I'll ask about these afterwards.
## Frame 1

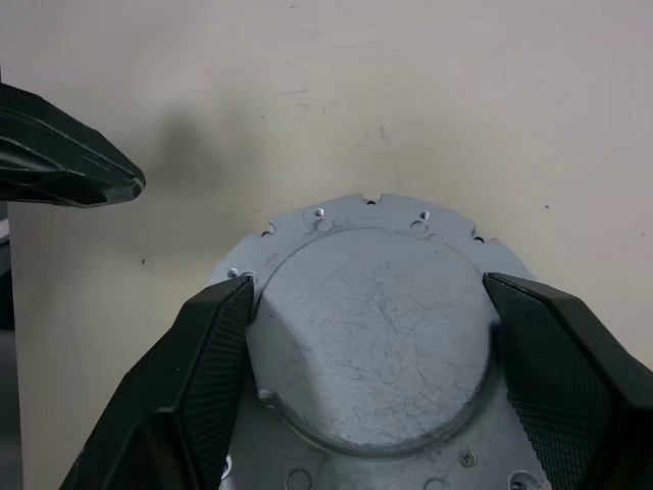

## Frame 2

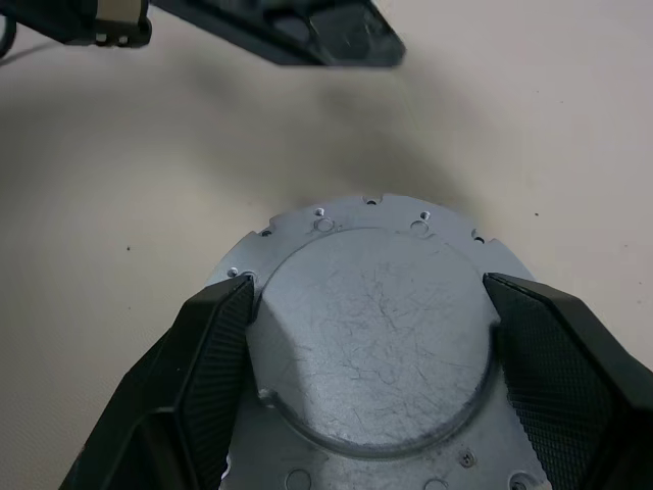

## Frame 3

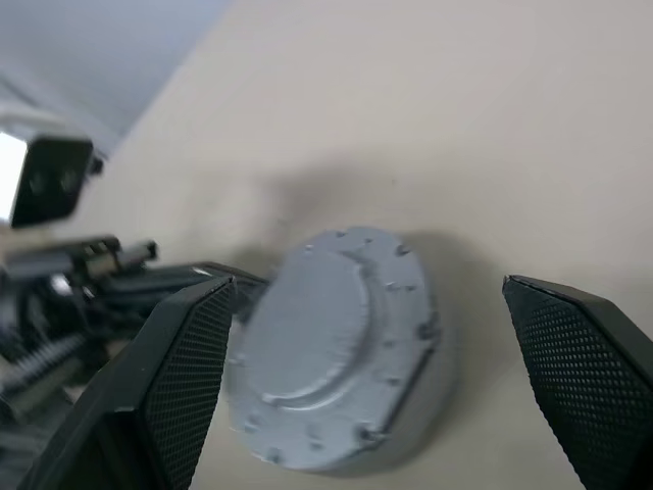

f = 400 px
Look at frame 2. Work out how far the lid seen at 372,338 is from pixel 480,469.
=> Straight line: 1.3 inches.
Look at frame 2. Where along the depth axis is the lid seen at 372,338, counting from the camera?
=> I'd say 3.5 inches.
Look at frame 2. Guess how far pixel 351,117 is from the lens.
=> It's roughly 7.2 inches from the lens.
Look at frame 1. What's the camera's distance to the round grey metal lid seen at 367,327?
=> Roughly 3.5 inches.
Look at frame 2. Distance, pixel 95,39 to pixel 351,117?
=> I get 4.1 inches.
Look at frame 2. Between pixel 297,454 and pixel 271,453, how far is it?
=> That's roughly 0.2 inches.
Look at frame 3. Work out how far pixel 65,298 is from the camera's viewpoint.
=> 6.8 inches from the camera.
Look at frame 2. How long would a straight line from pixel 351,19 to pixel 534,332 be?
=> About 3.1 inches apart.
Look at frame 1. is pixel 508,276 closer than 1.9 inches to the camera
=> No.
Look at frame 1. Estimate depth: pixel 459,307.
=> Close to 3.6 inches.
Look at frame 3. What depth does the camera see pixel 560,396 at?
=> It's roughly 3.0 inches from the lens.
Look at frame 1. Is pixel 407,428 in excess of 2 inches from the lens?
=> Yes.
